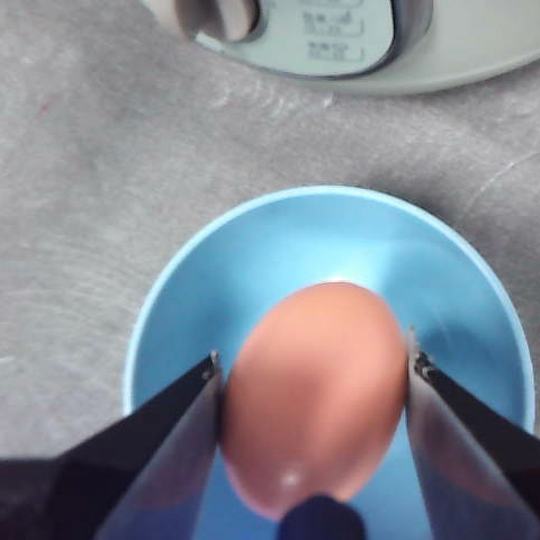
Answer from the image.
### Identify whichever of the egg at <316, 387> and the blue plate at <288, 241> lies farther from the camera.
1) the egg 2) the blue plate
2)

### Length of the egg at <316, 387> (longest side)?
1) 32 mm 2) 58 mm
2)

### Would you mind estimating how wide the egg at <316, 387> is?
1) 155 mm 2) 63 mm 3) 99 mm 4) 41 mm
4)

